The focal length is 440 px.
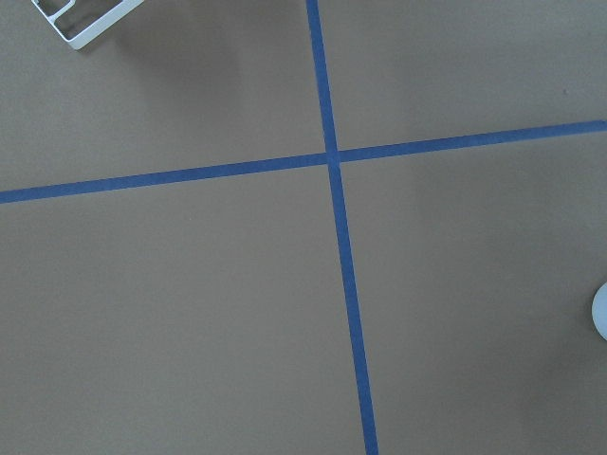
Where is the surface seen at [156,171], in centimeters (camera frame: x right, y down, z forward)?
(-12.2, -4.9, 36.7)

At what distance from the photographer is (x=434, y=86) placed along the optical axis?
376 mm

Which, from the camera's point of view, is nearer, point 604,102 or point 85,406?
point 85,406

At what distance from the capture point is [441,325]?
360 millimetres

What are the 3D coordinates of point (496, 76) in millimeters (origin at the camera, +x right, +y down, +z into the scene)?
(165, -132, 377)

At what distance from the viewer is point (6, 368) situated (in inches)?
13.90

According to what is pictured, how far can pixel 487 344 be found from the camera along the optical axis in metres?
0.359

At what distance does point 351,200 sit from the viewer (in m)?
0.367

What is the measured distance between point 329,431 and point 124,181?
264 mm

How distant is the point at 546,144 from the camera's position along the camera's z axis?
37.3 centimetres

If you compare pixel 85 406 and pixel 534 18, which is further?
pixel 534 18

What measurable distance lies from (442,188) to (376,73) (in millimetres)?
113

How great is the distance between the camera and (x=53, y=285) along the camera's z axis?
35.9 cm

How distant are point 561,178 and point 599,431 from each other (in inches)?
8.22

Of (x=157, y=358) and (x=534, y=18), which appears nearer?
(x=157, y=358)

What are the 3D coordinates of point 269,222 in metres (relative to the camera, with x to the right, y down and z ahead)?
(-0.028, -0.007, 0.365)

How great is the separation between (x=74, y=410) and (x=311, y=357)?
0.636ft

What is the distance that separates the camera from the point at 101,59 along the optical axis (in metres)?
0.374

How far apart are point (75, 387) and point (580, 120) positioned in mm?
474

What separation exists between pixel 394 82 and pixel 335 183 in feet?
0.329

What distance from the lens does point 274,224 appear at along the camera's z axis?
1.197 ft
